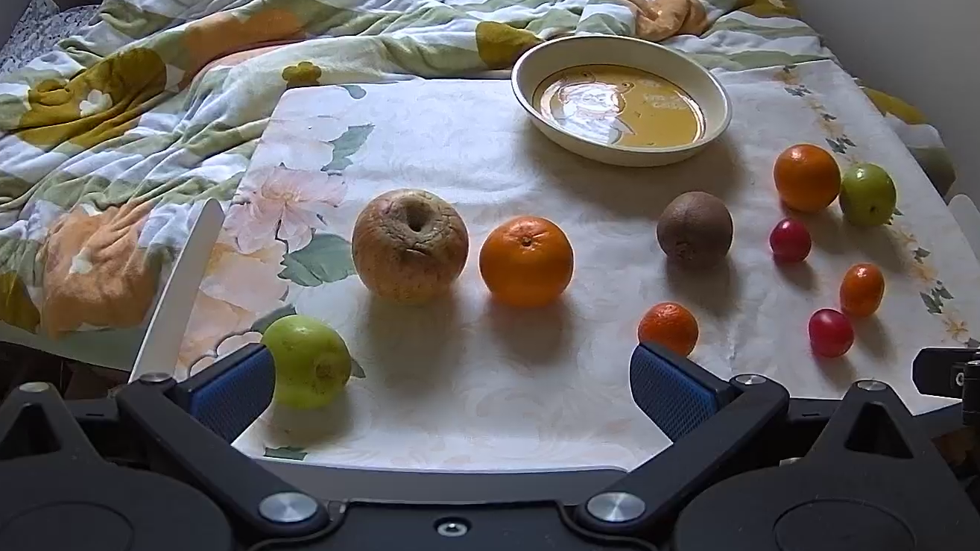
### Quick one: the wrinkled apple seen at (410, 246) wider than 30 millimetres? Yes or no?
Yes.

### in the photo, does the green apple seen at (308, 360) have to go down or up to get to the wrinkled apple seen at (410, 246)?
Up.

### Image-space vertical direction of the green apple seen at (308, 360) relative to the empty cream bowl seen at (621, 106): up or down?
Down.

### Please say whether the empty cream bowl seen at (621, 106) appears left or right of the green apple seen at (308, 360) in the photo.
Right.

